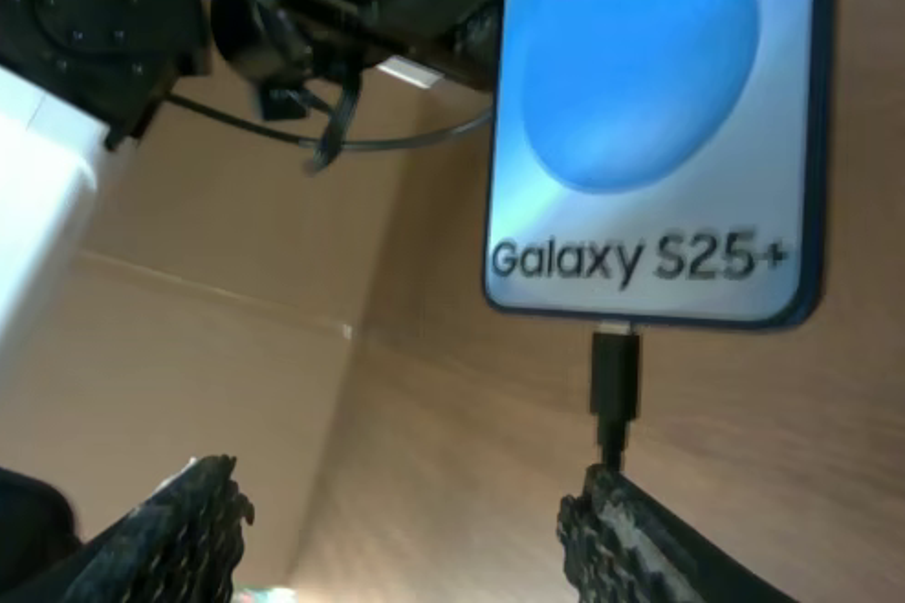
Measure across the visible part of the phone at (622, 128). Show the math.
Actual size ~ 7.4 cm
Edge pixels: (498, 123), (827, 137)
Size in the image = sqrt((827 - 498)**2 + (137 - 123)**2) = 329 px
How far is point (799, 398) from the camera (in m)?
0.275
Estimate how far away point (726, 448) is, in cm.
30.2
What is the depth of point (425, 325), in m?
0.691
